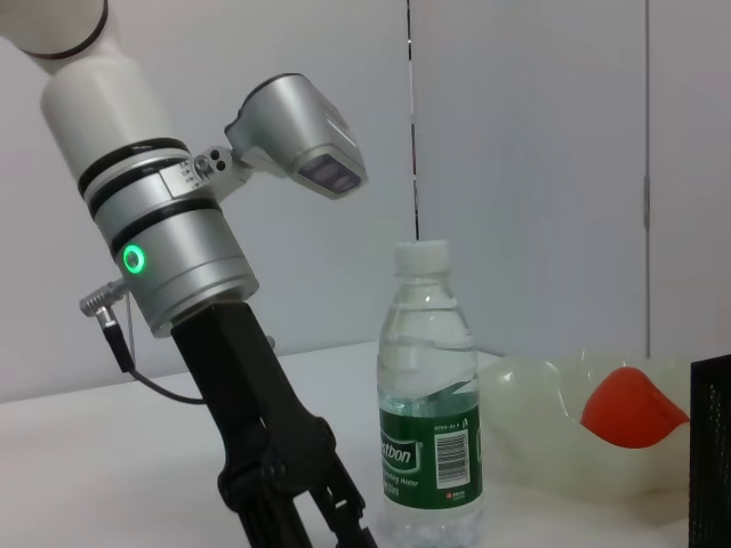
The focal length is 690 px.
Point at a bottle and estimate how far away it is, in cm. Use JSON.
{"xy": [428, 388], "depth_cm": 38.6}
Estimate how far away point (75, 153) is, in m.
0.35
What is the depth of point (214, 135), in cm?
87.1
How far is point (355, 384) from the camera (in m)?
0.79
